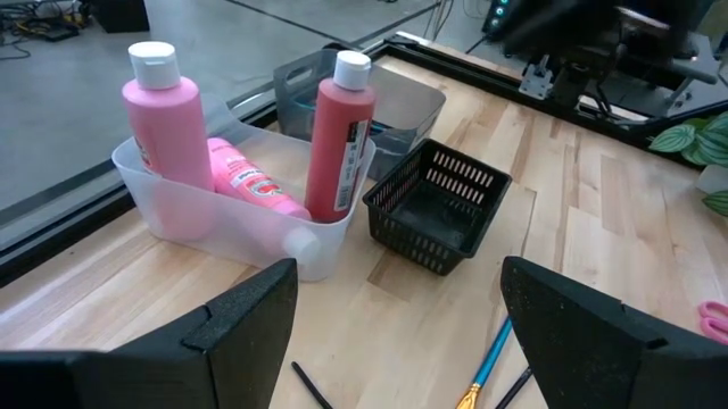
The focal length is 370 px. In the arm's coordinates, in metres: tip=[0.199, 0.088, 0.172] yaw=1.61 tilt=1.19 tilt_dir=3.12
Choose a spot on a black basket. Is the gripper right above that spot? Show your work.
Black basket: at (433, 202)
Going straight down, the gripper lands: below the image
Error right in the image ~ 0.097 m
Error up in the image ~ 0.257 m
Image right, in the arm's axes = (cos(yaw), sin(yaw)) = (cos(1.61), sin(1.61)) = (-0.039, 0.999)
Image up, in the arm's axes = (-sin(yaw), cos(yaw)) = (-0.999, -0.039)
Move = error right * image right + error up * image up = 0.097 * (-0.039, 0.999) + 0.257 * (-0.999, -0.039) = (-0.261, 0.087) m
Goal = tip + move = (0.199, 0.088) + (-0.261, 0.087) = (-0.062, 0.175) m
Length of the move = sqrt((-0.261)**2 + 0.087**2) = 0.275 m
Lined up (within 0.02 m)? 0.275 >= 0.02, so no
